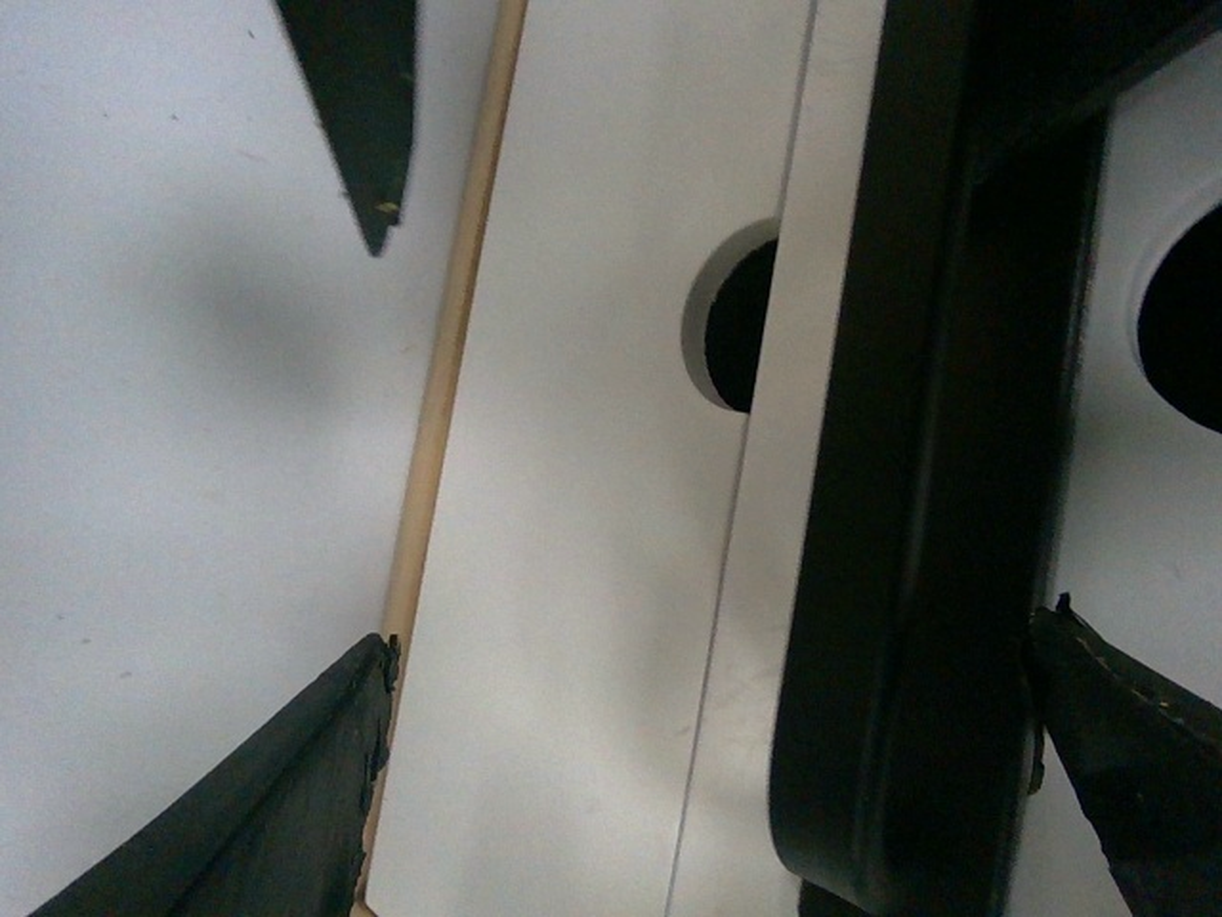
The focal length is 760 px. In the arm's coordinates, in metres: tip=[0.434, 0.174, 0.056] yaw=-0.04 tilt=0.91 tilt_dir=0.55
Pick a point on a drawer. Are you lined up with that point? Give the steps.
Drawer: pixel (1150, 134)
Spot straight below the gripper: (233, 518)
Error right in the picture ≈ 0.055 m
Error up in the picture ≈ 0.071 m
Picture right, in the arm's axes = (cos(yaw), sin(yaw)) = (cos(-0.04), sin(-0.04)) = (0.999, -0.040)
Picture up, in the arm's axes = (-sin(yaw), cos(yaw)) = (0.040, 0.999)
Move = error right × picture right + error up × picture up = 0.055 × (0.999, -0.040) + 0.071 × (0.040, 0.999) = (0.058, 0.069) m
Goal = tip + move = (0.434, 0.174) + (0.058, 0.069) = (0.492, 0.243) m
Distance to move = √(0.058² + 0.069²) = 0.090 m
Lined up (within 0.02 m)? 0.090 ≥ 0.02, so no
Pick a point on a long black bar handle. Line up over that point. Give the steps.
Long black bar handle: pixel (936, 480)
Spot straight below the gripper: (233, 518)
Error right in the picture ≈ 0.020 m
Error up in the picture ≈ 0.022 m
Picture right, in the arm's axes = (cos(yaw), sin(yaw)) = (cos(-0.04), sin(-0.04)) = (0.999, -0.040)
Picture up, in the arm's axes = (-sin(yaw), cos(yaw)) = (0.040, 0.999)
Move = error right × picture right + error up × picture up = 0.020 × (0.999, -0.040) + 0.022 × (0.040, 0.999) = (0.021, 0.021) m
Goal = tip + move = (0.434, 0.174) + (0.021, 0.021) = (0.455, 0.195) m
Distance to move = √(0.021² + 0.021²) = 0.030 m
Lined up before moving (within 0.02 m)? 0.030 ≥ 0.02, so no
